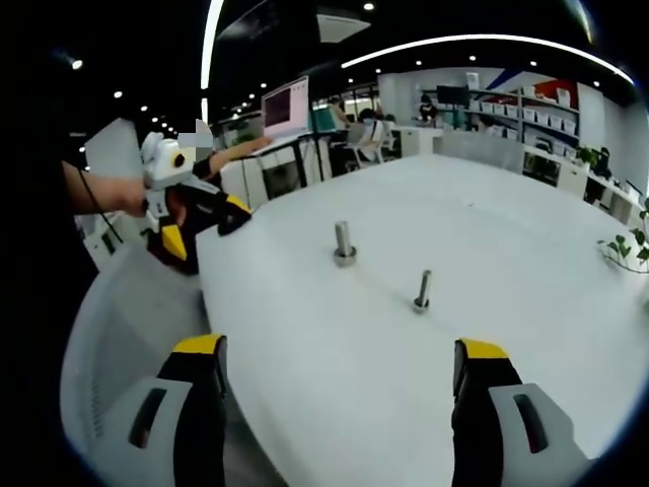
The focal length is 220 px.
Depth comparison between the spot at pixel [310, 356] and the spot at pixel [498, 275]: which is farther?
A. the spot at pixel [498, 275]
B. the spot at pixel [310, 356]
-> A. the spot at pixel [498, 275]
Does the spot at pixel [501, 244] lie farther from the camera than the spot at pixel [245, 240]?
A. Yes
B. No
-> B. No
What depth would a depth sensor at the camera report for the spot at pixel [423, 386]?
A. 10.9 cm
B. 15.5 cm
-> B. 15.5 cm
